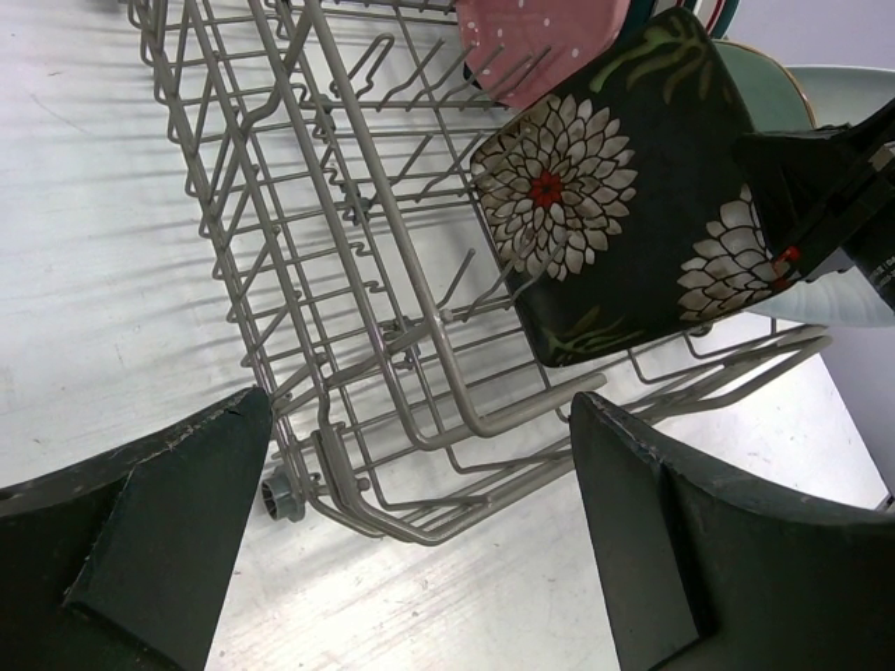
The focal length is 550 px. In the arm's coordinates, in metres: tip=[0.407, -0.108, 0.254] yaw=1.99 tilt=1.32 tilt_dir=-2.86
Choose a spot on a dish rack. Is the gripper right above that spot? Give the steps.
Dish rack: pixel (327, 122)
Where the gripper would land: (311, 461)
Offset right in the image ≈ 0.012 m
Offset up in the image ≈ 0.272 m
Image right, in the arm's axes = (cos(yaw), sin(yaw)) = (cos(1.99), sin(1.99)) = (-0.407, 0.913)
Image up, in the arm's axes = (-sin(yaw), cos(yaw)) = (-0.913, -0.407)
Move = offset right × image right + offset up × image up = 0.012 × (-0.407, 0.913) + 0.272 × (-0.913, -0.407) = (-0.253, -0.100) m
Goal = tip + move = (0.407, -0.108) + (-0.253, -0.100) = (0.154, -0.208) m
Length of the move = √((-0.253)² + (-0.100)²) = 0.272 m
Lined up (within 0.02 m)? 0.272 ≥ 0.02, so no
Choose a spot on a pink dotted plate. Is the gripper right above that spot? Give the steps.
Pink dotted plate: pixel (554, 35)
Where the gripper would land: (311, 461)
Offset right in the image ≈ 0.154 m
Offset up in the image ≈ 0.342 m
Image right, in the arm's axes = (cos(yaw), sin(yaw)) = (cos(1.99), sin(1.99)) = (-0.407, 0.913)
Image up, in the arm's axes = (-sin(yaw), cos(yaw)) = (-0.913, -0.407)
Move = offset right × image right + offset up × image up = 0.154 × (-0.407, 0.913) + 0.342 × (-0.913, -0.407) = (-0.375, 0.001) m
Goal = tip + move = (0.407, -0.108) + (-0.375, 0.001) = (0.032, -0.107) m
Length of the move = √((-0.375)² + 0.001²) = 0.375 m
Lined up (within 0.02 m)? 0.375 ≥ 0.02, so no
